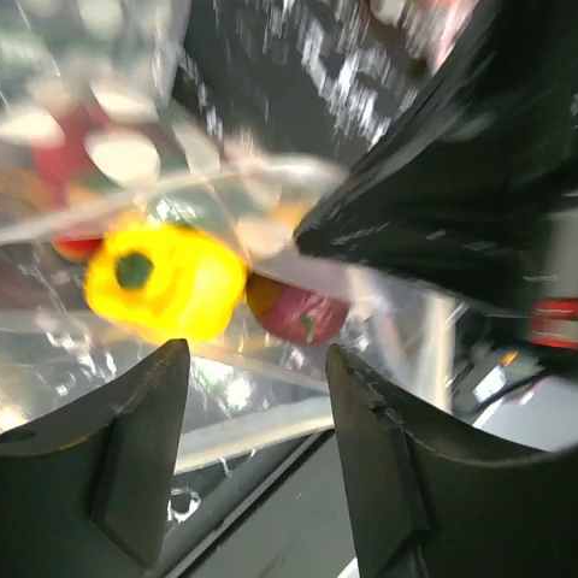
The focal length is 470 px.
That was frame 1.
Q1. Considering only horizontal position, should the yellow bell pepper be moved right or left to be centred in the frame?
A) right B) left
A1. A)

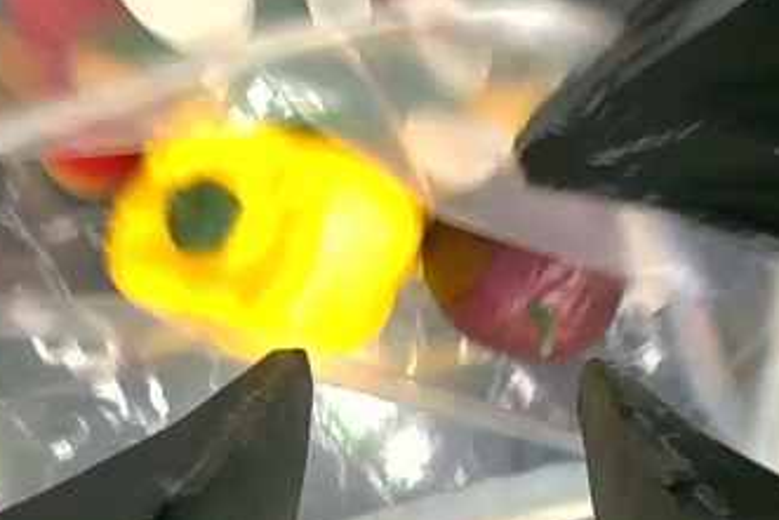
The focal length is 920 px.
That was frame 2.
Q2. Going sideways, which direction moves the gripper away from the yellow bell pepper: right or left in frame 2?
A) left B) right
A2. B)

